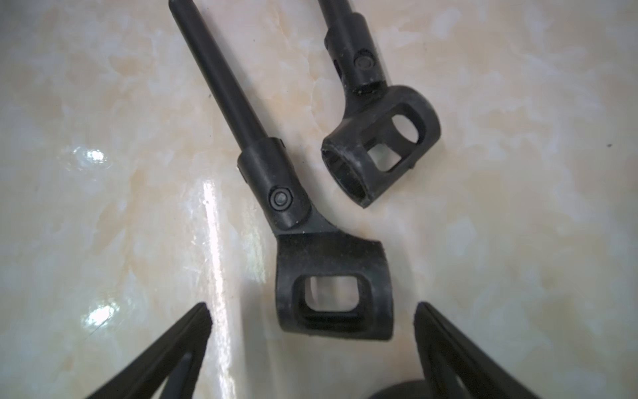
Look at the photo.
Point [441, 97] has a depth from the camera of 13.2 cm.
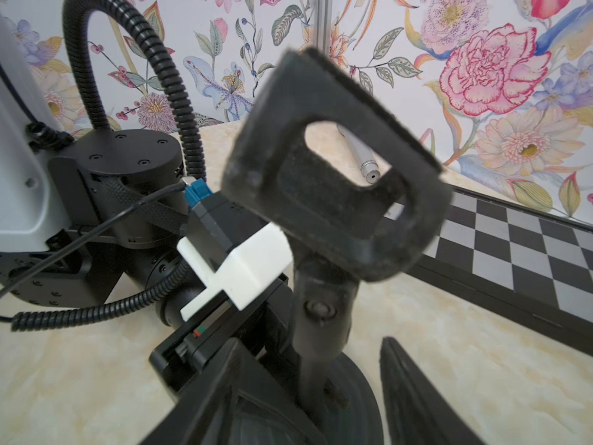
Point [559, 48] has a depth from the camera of 31.4 cm.
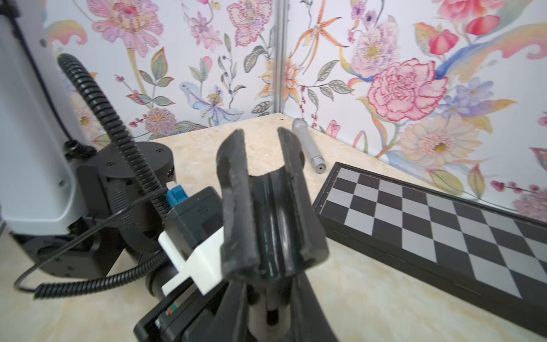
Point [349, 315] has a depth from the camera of 23.5 cm.
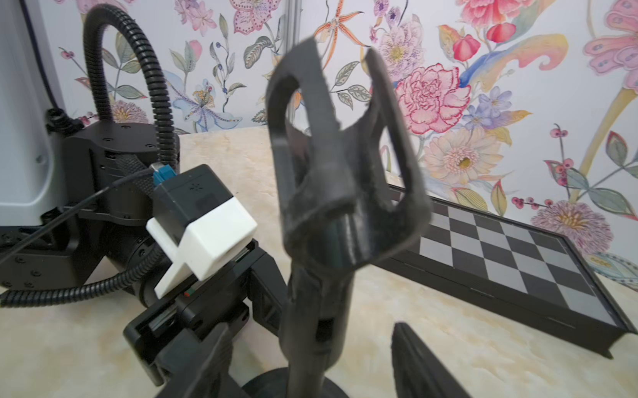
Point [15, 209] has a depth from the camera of 15.3 cm.
